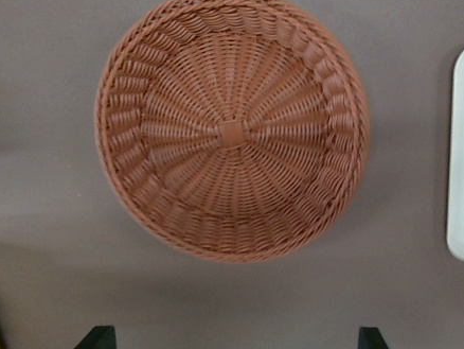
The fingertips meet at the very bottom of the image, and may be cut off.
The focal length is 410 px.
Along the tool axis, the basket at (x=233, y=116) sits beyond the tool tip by 33.1 cm.
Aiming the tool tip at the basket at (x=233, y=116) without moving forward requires 2.9 cm left and 9.7 cm up.
